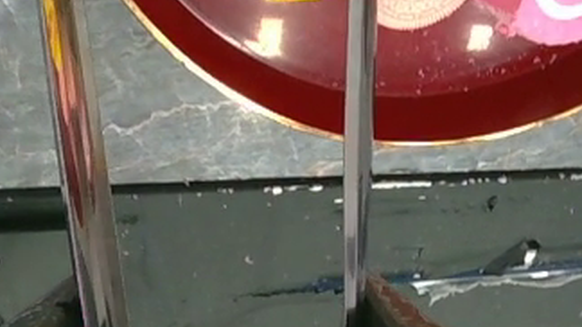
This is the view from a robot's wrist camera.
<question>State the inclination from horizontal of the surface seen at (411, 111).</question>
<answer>About 68°.</answer>
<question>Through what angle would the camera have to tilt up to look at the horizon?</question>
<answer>About 53°.</answer>
